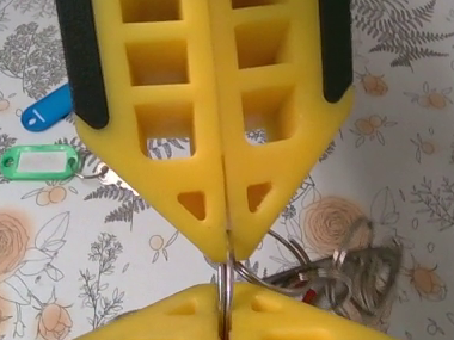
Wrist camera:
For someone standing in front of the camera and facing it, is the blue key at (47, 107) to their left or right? right
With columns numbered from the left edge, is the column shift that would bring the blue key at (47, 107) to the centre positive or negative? positive
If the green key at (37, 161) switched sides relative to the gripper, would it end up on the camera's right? yes
